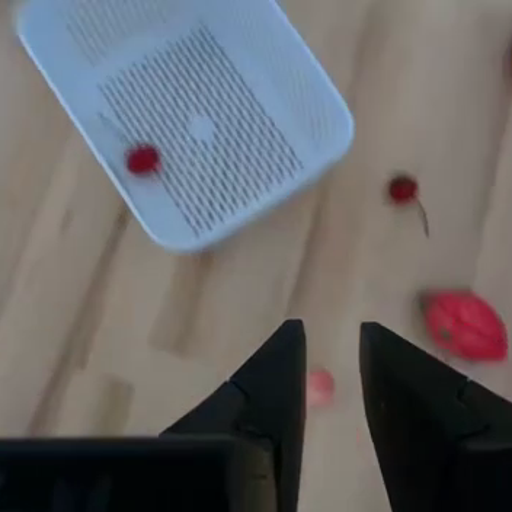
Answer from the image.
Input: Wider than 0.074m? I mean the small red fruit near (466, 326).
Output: no
